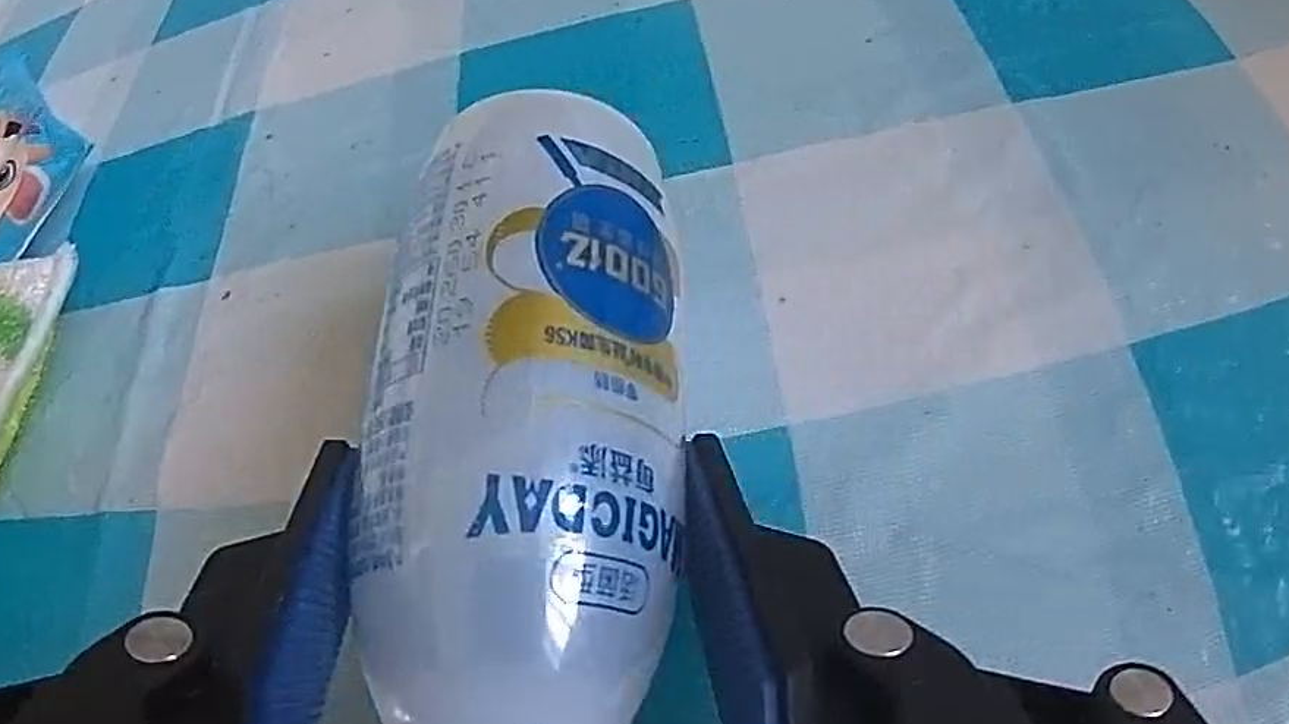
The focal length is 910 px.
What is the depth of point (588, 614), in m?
0.092
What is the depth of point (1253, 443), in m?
0.100
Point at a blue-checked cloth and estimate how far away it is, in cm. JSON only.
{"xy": [1107, 296], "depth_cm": 12.4}
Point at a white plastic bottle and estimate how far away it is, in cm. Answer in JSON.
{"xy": [521, 430], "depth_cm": 10.0}
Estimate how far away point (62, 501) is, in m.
0.163
